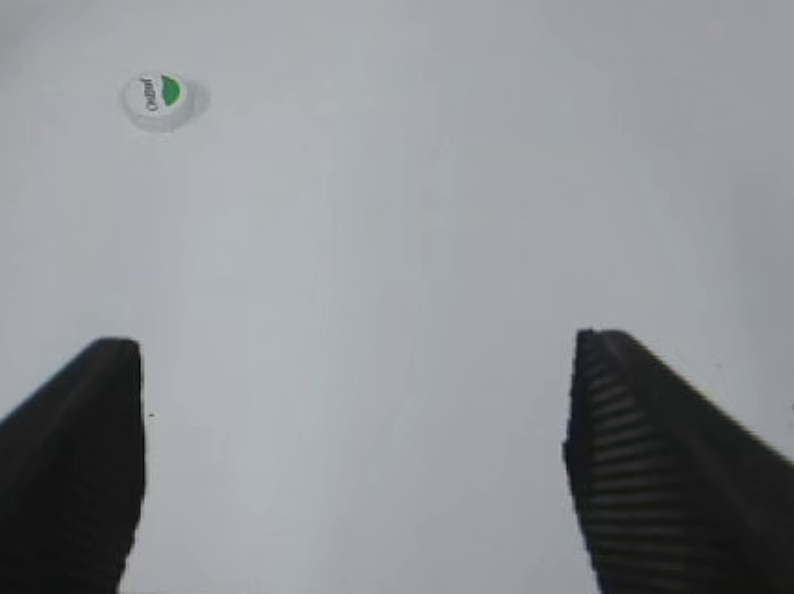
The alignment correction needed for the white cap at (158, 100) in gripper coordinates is 9 centimetres left and 6 centimetres down.
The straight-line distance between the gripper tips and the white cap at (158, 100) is 35 centimetres.
